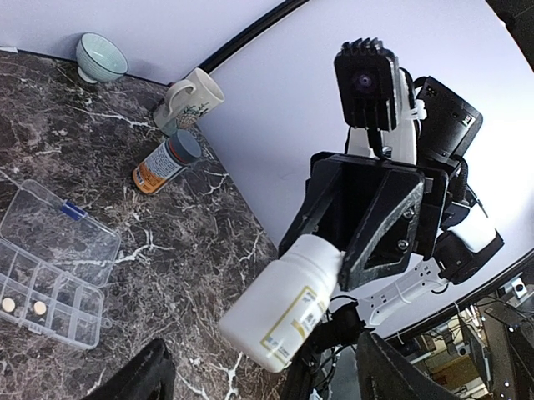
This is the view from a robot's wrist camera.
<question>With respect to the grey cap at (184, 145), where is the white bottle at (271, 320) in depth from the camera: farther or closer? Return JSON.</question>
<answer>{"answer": "closer"}</answer>
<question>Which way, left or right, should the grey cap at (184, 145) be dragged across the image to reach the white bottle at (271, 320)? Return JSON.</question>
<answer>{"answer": "right"}</answer>
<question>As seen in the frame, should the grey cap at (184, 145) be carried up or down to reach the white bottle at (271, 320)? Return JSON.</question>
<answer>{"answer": "down"}</answer>
